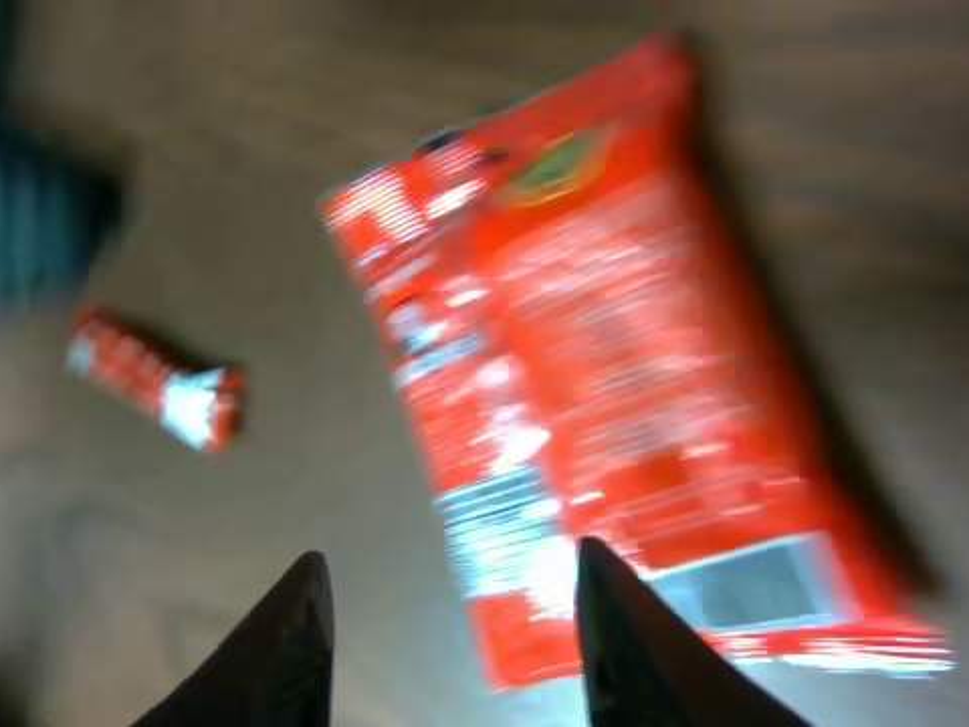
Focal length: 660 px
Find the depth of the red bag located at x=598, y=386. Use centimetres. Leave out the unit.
15.8

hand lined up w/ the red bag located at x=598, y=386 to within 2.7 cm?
no

